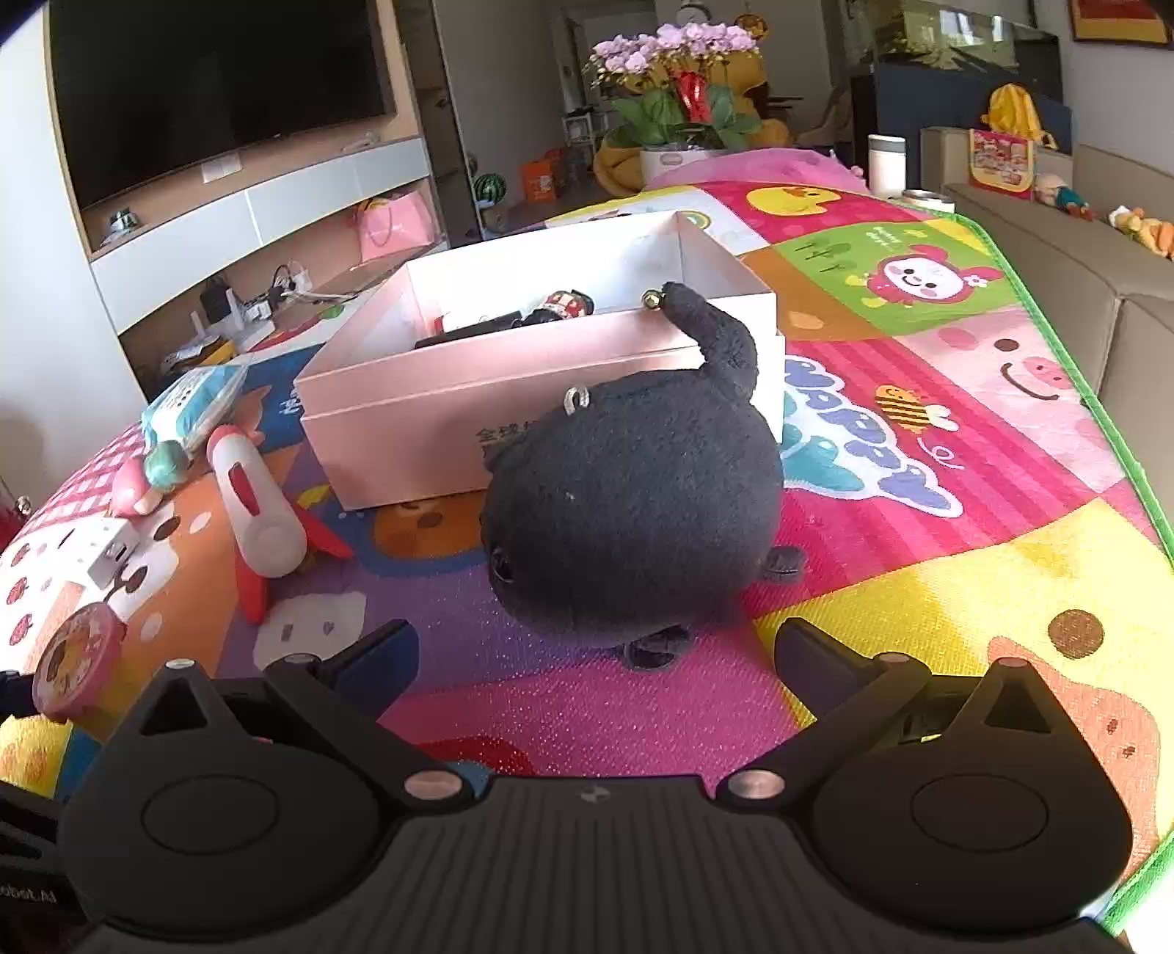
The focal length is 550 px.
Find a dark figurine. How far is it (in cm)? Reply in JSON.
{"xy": [633, 508], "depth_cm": 12.6}
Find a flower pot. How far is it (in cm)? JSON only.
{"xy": [650, 160], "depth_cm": 108.9}
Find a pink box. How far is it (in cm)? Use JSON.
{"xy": [397, 422], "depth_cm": 20.4}
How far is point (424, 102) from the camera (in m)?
1.96
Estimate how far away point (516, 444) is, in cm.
13.6
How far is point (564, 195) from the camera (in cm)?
370.5
